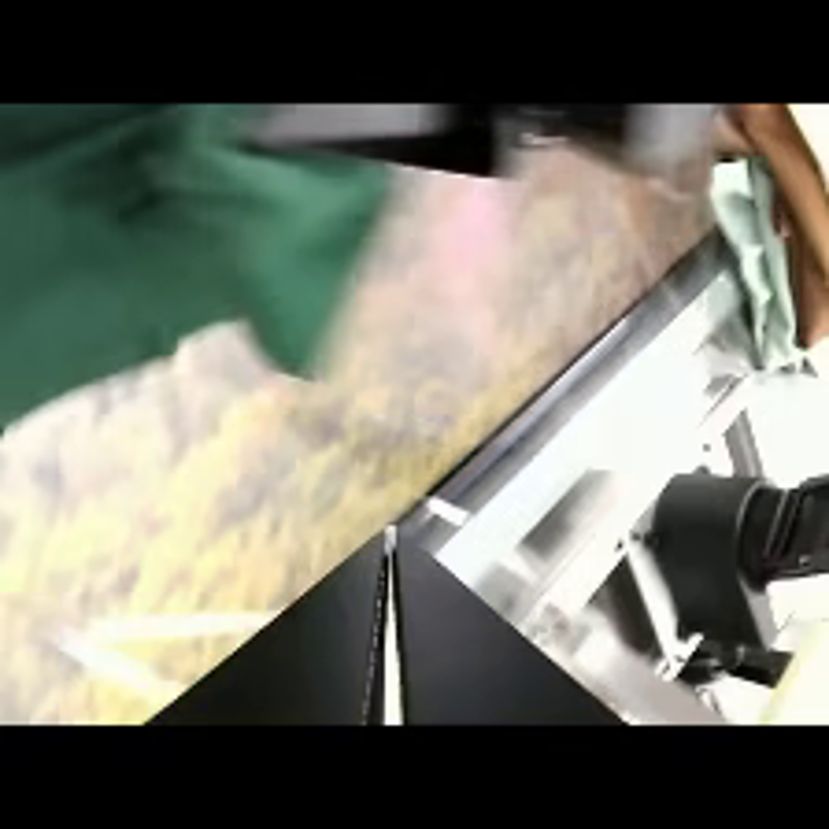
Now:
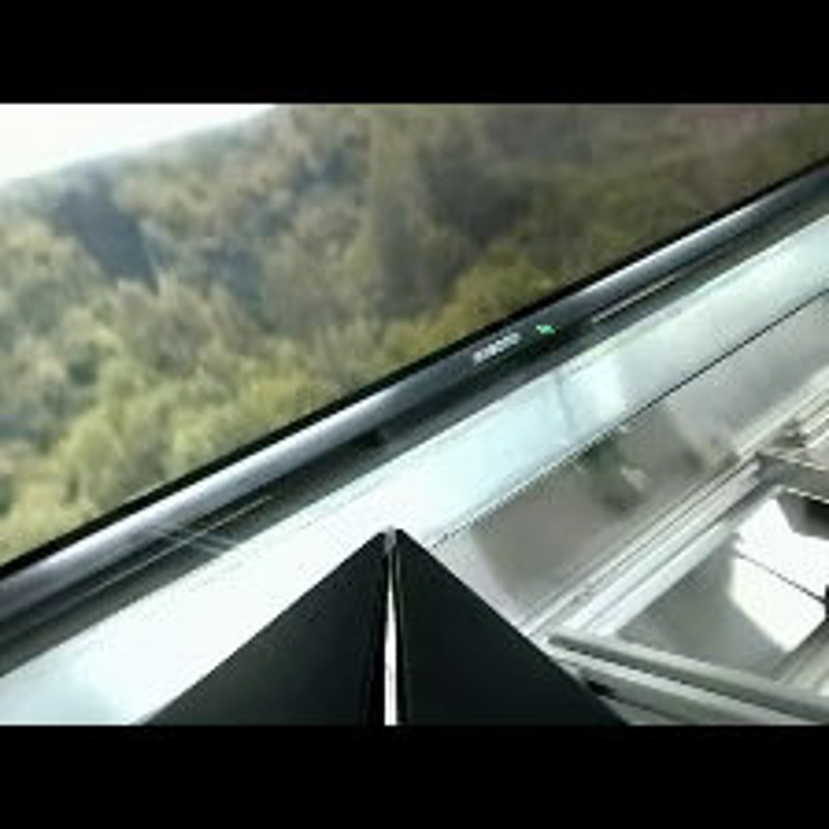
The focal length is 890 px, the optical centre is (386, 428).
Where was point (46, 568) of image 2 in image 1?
out of view
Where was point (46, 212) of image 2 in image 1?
out of view
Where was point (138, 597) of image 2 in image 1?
out of view
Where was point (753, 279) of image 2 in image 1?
[521, 490]
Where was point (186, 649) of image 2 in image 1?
out of view
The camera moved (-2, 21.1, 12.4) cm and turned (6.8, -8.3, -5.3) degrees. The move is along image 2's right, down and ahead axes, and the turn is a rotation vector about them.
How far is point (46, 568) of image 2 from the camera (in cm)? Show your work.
Same point in image 1: out of view, so can't triangulate
Estimated depth ≈ 29.6 cm
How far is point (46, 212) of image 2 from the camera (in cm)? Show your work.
Same point in image 1: out of view, so can't triangulate
Estimated depth ≈ 29.6 cm
